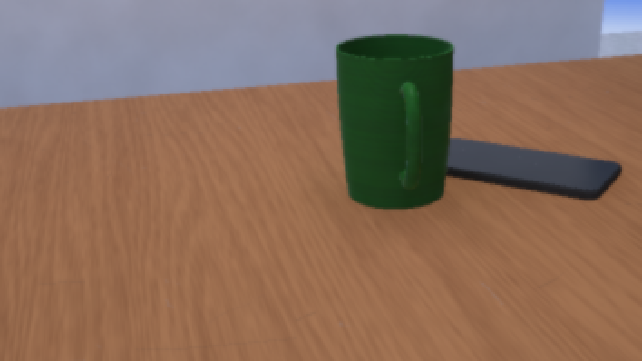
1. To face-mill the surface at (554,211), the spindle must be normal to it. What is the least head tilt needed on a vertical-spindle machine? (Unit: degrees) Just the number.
0
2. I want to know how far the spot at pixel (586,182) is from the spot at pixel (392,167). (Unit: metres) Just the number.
0.154
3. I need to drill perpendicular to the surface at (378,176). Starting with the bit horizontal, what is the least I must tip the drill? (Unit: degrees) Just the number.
5
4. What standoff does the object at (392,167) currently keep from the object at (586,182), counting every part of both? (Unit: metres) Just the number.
0.010
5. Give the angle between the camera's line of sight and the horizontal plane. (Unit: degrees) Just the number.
20
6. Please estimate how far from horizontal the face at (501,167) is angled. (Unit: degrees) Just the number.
2
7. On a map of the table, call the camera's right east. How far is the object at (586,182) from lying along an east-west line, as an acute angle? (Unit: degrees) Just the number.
33
